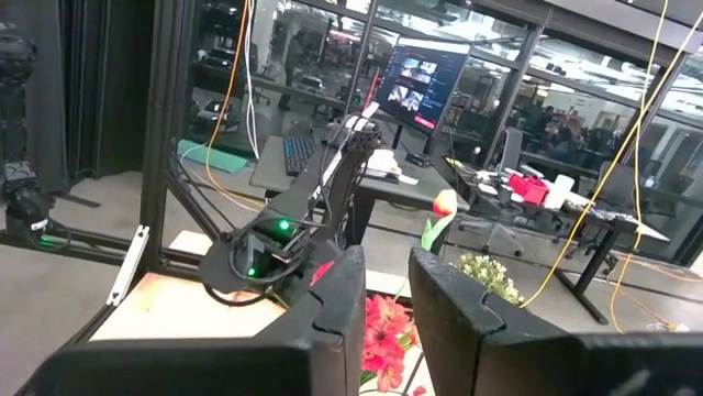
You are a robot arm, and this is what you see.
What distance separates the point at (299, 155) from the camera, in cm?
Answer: Around 145.4 centimeters
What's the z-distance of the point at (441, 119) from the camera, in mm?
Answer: Around 1167 millimeters
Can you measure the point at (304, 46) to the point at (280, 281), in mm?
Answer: Around 3362 millimeters
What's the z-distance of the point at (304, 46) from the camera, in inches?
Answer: Around 134.7 inches
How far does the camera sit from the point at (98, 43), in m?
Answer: Around 2.192 meters
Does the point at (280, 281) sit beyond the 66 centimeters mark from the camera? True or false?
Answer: False
